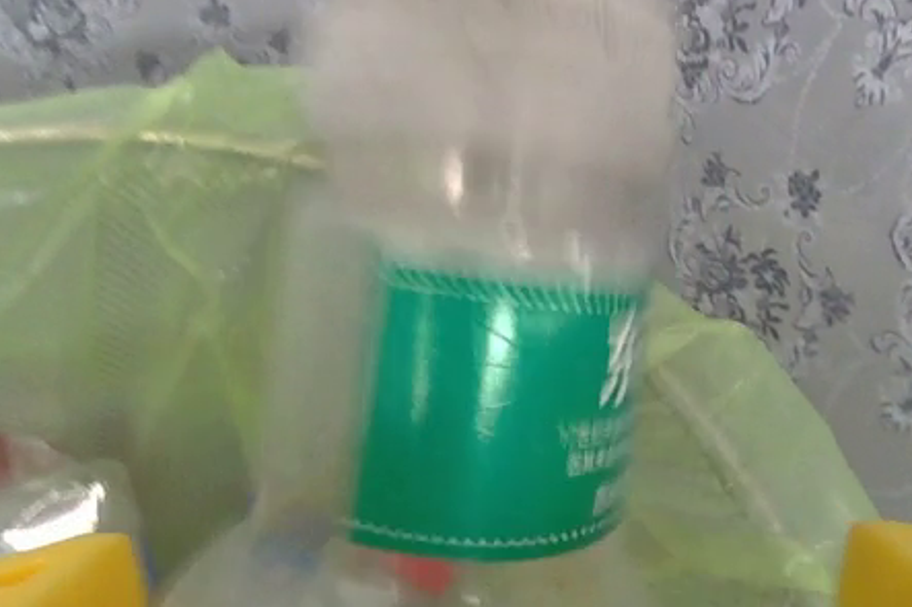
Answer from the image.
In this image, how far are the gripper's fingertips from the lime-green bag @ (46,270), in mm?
153
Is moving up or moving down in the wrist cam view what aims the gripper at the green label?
up
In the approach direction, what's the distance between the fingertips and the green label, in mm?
8
